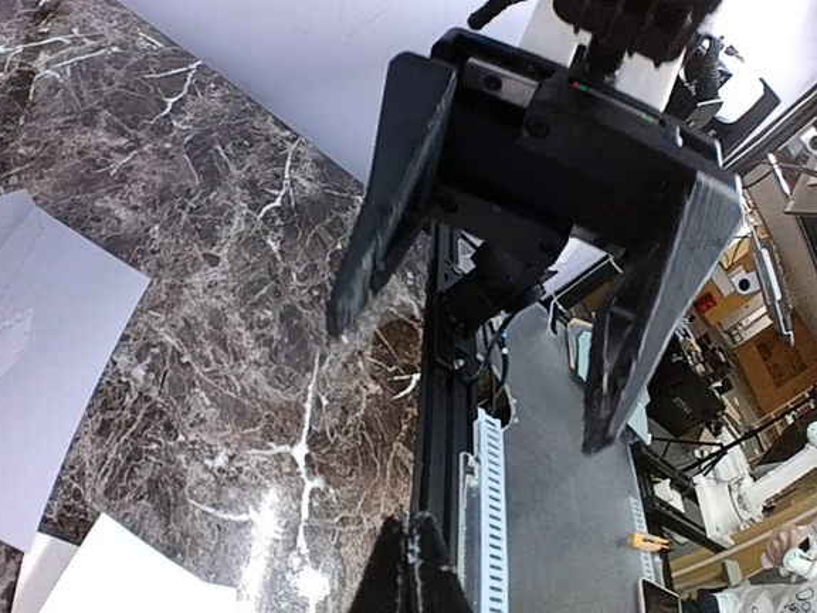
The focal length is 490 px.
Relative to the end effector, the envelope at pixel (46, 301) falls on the left.
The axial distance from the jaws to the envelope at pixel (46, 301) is seventeen centimetres.
